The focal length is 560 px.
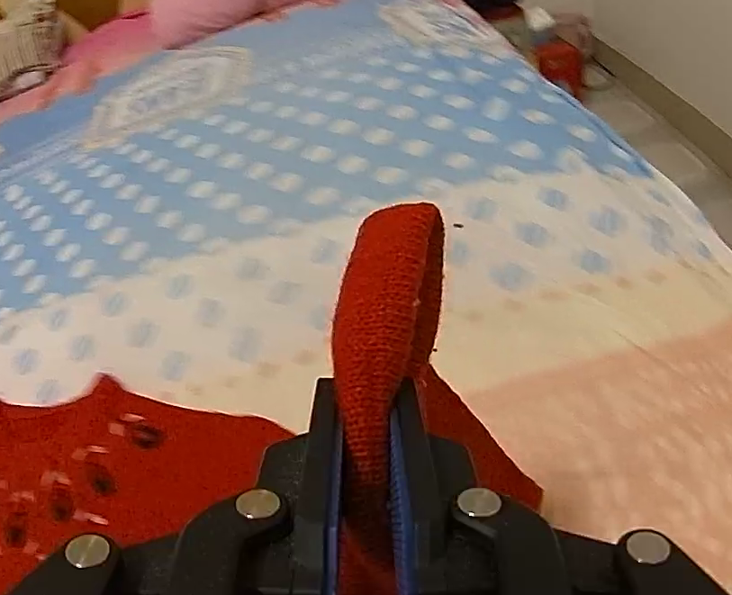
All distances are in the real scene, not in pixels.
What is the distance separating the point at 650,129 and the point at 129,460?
5.435 ft

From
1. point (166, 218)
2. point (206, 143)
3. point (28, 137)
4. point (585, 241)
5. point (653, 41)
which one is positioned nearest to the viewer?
point (585, 241)

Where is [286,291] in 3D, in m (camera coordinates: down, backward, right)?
(-0.005, -0.494, -0.071)

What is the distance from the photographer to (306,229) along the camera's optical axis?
1.797 feet

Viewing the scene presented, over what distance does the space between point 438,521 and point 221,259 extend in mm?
502

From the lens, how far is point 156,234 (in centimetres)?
60.3

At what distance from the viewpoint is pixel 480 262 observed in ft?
1.543

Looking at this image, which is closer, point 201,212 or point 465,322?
point 465,322

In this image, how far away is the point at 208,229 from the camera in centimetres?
58.5

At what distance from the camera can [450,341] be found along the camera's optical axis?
0.420m

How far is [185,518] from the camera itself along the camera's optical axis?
0.348 meters

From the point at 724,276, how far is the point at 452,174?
293 millimetres

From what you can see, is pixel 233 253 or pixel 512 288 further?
pixel 233 253

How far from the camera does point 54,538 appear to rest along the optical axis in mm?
350

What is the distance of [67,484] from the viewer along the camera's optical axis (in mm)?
385

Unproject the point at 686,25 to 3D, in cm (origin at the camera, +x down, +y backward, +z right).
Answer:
(-73.8, -122.8, 90.7)

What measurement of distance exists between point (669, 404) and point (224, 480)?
1.033 feet

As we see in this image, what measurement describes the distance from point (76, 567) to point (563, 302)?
41.7 centimetres

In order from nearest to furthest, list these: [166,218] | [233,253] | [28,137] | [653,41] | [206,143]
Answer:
1. [233,253]
2. [166,218]
3. [206,143]
4. [28,137]
5. [653,41]

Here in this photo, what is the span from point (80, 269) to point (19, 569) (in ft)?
1.198

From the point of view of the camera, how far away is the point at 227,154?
0.694m

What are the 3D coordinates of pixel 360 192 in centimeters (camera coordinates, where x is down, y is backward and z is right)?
(-11.0, -57.4, -0.6)

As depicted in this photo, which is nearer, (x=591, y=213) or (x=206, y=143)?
(x=591, y=213)
